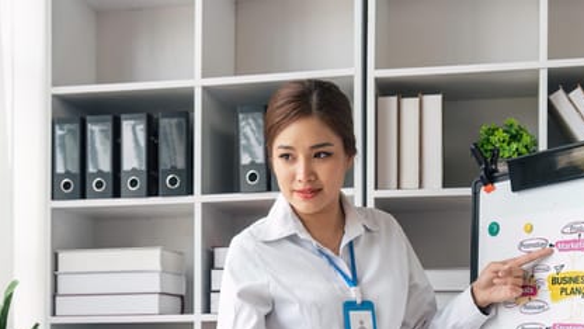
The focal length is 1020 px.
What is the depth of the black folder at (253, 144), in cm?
304.9
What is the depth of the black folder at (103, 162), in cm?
316.0
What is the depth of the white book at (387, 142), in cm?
294.9
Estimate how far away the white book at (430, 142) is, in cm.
292.4
